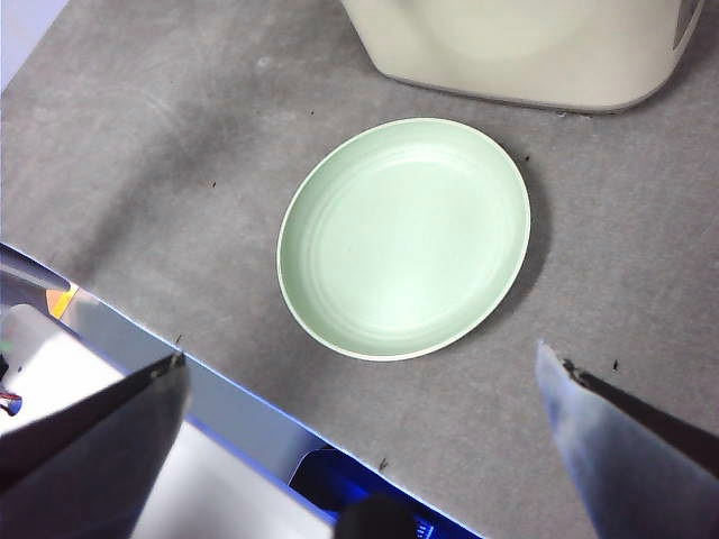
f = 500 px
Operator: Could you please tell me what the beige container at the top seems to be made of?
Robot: It seems to be made of smooth plastic.
Operator: What is the true 3D distance from the spot at (146, 49) to the plate at (404, 236)?
Robot: ~17.9 inches
Operator: Camera-to-spot at (469, 465) range?
Robot: ~12.6 inches
Operator: Which lies at a shorter distance from the camera: the plate at (404, 236) or the spot at (146, 49)?
Robot: the plate at (404, 236)
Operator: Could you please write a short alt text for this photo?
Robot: A pale green round plate rests on a grey surface, with gripper fingers at the photo's edges.
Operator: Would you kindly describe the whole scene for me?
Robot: A shallow, pale green plate sits empty on a grey surface, with part of a beige container visible above it. Two gripper fingers reach in from the lower left and lower right. Beyond the edge of the surface at the lower left, there are some brightly lit white and blue areas.
Operator: between the spot at (224, 189) and the spot at (517, 250) which is further from camera
Robot: the spot at (224, 189)
